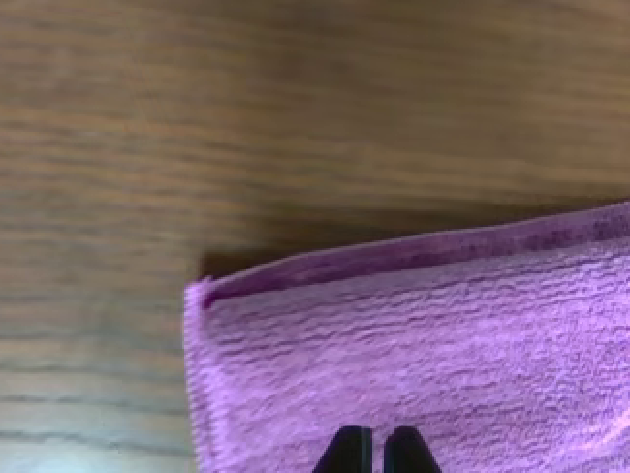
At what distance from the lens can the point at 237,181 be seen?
21.2 centimetres

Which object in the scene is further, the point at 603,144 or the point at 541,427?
the point at 603,144

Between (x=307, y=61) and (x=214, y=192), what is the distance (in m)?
0.06

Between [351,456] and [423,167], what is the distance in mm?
153

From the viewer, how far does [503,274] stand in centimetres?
19.9

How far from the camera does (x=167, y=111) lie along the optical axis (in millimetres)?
209

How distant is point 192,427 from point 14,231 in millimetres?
83

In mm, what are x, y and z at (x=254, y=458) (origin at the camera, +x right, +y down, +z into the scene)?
(-18, 68, 195)

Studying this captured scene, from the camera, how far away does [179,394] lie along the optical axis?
20.9cm

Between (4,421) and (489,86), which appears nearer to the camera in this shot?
(4,421)

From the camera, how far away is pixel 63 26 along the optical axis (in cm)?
20.5

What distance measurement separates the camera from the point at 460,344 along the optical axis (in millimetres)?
198

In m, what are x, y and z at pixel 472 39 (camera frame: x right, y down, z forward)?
(0.057, -0.071, 0.223)

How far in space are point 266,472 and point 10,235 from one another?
107 millimetres

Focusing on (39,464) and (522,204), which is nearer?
(39,464)

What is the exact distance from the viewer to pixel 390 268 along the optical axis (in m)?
0.21

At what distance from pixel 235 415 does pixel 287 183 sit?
77 millimetres

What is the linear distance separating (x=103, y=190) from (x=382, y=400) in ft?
0.36

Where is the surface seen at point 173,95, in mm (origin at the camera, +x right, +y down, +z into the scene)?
(-45, -46, 209)

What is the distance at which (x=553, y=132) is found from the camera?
22.8 cm

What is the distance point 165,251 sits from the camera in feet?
0.68
